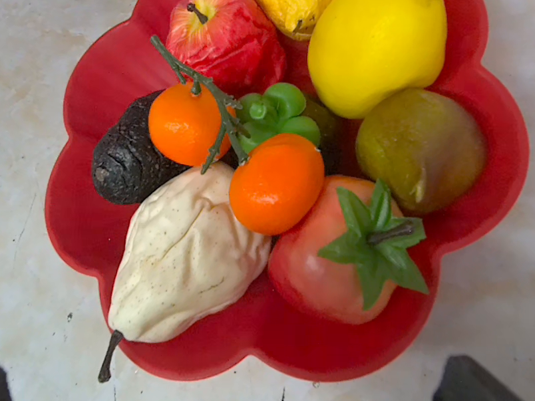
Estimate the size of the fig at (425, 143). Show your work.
Physical size ≈ 4.7 cm
Edges: (387, 183), (462, 107)
Size in the image = √((462 − 387)² + (183 − 107)²) = 107 px
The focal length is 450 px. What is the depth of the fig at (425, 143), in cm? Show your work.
Depth = focal length × physical size / size in the image = 450 × 4.7 / 107 = 19.8 cm
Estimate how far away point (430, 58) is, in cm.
20.6
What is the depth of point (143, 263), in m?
0.206
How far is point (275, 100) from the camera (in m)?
0.228
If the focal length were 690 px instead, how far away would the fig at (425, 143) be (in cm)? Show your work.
Depth = focal length × physical size / size in the image = 690 × 4.7 / 107 = 30.3 cm
